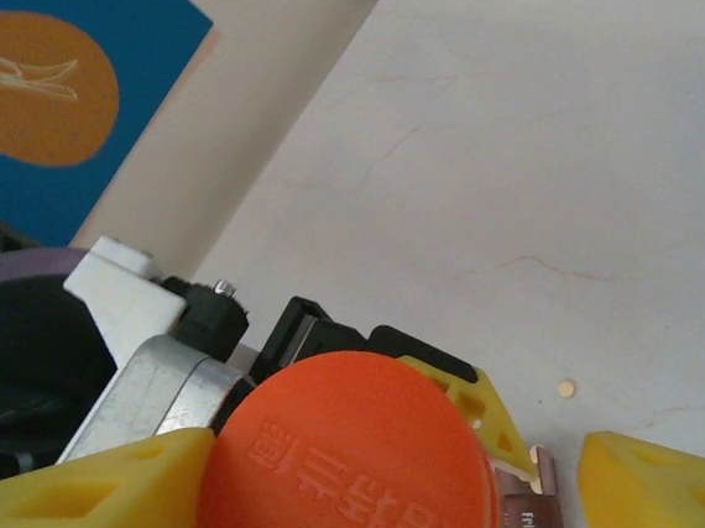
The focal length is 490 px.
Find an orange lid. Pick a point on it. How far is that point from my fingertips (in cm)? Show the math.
Where the fingertips would meet: pixel (400, 453), depth ≈ 9.4 cm
Orange lid: pixel (348, 470), depth ≈ 7.6 cm
Ahead = object depth - fingertip depth = 7.6 - 9.4 = -1.8 cm
Right of the fingertips ≈ -0.8 cm
Down from the fingertips ≈ -0.4 cm
Distance = √(ahead² + right² + down²) = √((-1.8)² + (-0.8)² + (-0.4)²) = 2.0 cm
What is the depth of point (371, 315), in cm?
47.8
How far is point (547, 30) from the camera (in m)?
0.484
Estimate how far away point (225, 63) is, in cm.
64.5
